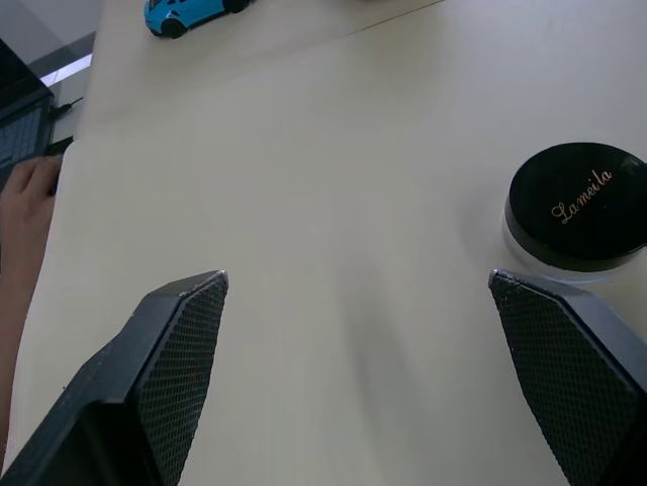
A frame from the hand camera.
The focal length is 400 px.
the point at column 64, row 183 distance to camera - 296 mm
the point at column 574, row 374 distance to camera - 67 mm
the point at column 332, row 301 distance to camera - 187 mm
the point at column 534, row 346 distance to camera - 81 mm
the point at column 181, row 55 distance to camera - 328 mm
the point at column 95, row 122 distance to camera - 324 mm
